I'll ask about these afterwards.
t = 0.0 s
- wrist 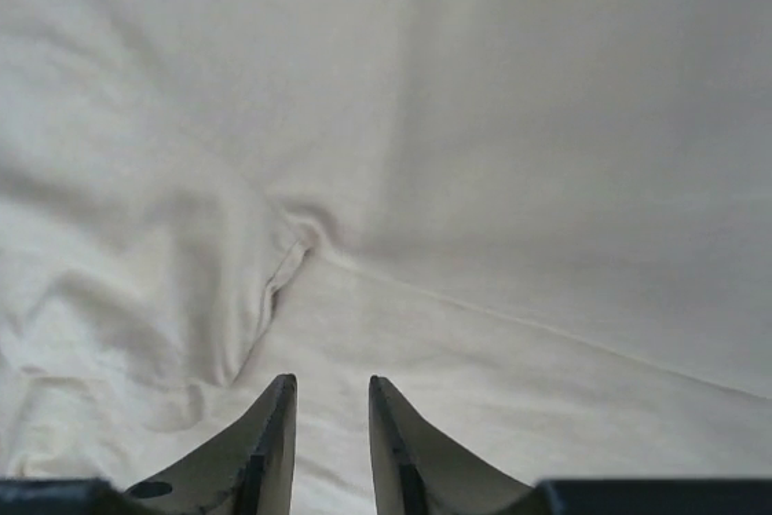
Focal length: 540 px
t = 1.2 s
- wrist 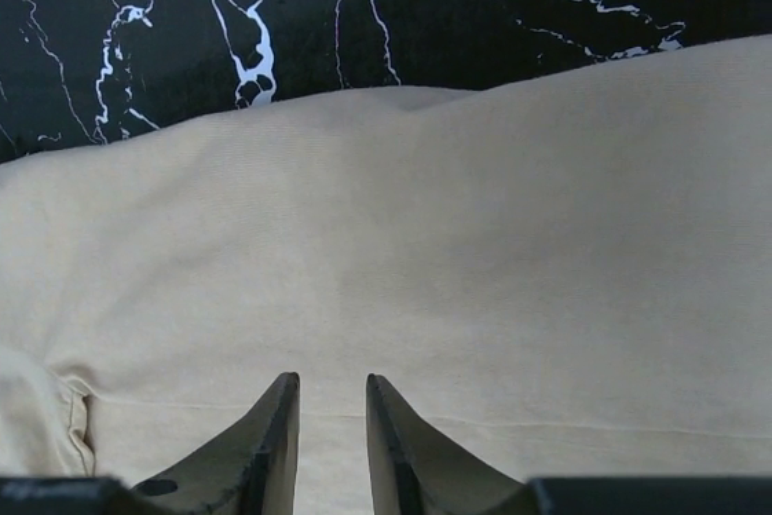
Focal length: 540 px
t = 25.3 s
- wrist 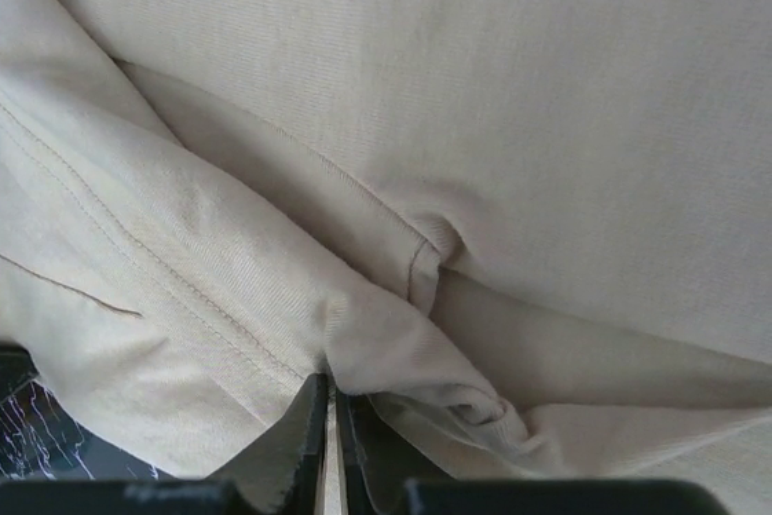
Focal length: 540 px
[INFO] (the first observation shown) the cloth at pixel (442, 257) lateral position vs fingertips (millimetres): 39 right
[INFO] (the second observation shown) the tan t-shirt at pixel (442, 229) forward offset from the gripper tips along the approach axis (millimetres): 55
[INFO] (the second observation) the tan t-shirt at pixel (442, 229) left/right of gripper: right
